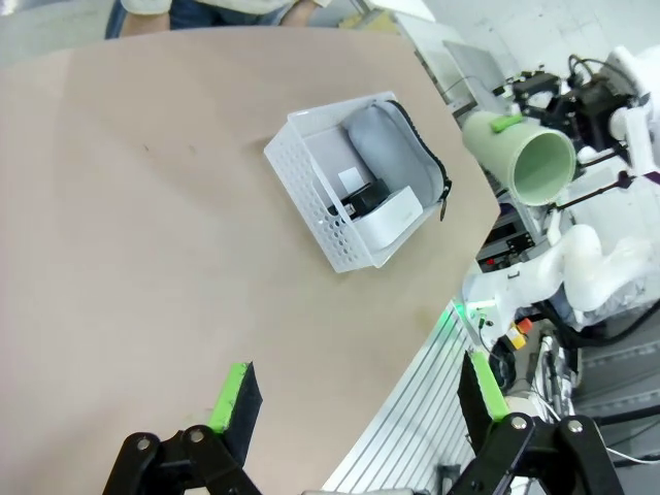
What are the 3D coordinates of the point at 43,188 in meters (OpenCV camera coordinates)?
(-0.271, -0.062, 0.278)

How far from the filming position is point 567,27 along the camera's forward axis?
73.85 inches

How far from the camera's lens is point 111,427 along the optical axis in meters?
0.264

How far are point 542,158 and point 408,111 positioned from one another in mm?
473

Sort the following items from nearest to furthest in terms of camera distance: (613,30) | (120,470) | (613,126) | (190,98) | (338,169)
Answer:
(120,470) → (613,126) → (190,98) → (338,169) → (613,30)

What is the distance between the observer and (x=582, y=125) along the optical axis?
34.6 centimetres

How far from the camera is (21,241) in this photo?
9.93 inches

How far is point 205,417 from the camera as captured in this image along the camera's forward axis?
32.6 cm

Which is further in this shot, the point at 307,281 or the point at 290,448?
the point at 307,281

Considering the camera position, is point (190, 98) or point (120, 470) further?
point (190, 98)

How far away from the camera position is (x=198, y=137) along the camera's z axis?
0.414 metres

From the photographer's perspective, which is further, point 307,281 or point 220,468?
point 307,281

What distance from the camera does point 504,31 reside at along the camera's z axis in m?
2.186

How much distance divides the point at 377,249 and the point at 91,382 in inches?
14.18

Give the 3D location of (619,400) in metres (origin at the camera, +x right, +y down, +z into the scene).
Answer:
(2.468, 1.259, 2.332)

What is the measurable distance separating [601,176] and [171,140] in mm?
2823

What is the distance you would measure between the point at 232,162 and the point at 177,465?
0.399 m

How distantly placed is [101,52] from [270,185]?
0.283 m

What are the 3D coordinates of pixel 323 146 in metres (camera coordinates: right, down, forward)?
(-0.011, -0.163, 0.559)

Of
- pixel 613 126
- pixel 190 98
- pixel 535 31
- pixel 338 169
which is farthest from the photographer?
pixel 535 31

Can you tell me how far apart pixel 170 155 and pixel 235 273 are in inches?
6.01

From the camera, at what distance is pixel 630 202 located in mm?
2235

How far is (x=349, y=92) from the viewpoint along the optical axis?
659 mm
